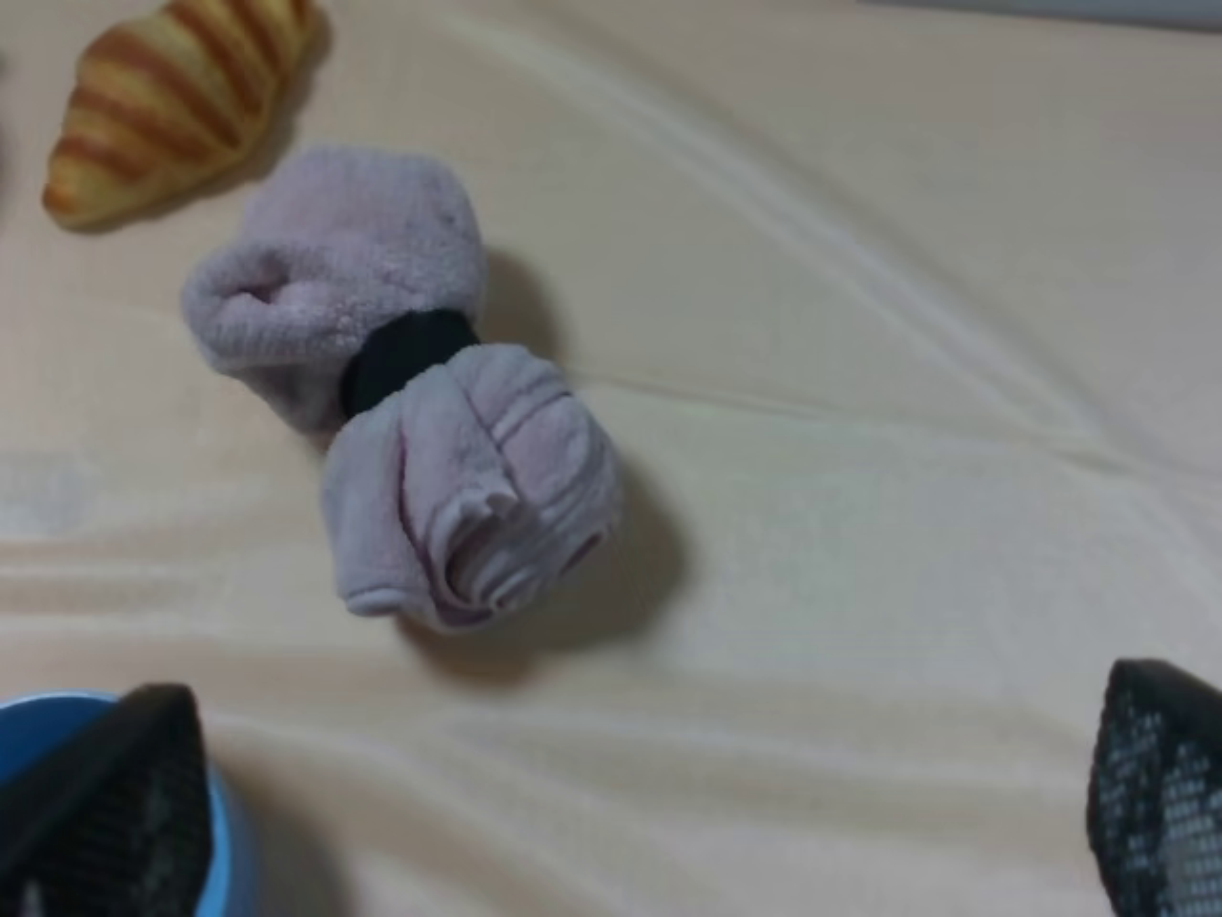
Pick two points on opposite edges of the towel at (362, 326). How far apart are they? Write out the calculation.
Physical size ~ 18.1 cm
Edge pixels: (273, 174), (525, 604)
Size in pixels = sqrt((525 - 273)**2 + (604 - 174)**2) = 498 px
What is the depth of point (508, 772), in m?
0.412
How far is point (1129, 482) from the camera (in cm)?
45.7
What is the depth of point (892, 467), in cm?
46.0
